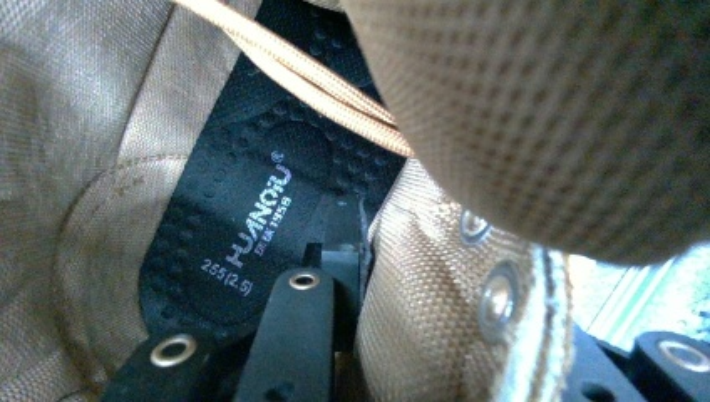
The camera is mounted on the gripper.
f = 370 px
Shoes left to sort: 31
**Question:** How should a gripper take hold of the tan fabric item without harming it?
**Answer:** Pinch a fold of the fabric gently and avoid snagging the cord or pulling on the metal eyelets.

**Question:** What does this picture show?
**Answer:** It is a close-up look inside a tan fabric shoe, with dark gripper parts reaching in over its printed insole.

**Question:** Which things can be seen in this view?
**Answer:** Tan woven fabric with metal eyelets, a tan cord, a black insole with printed lettering, and dark gripper parts.

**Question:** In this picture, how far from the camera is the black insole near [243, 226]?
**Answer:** 5.1in

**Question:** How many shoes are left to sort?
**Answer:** 31 shoes

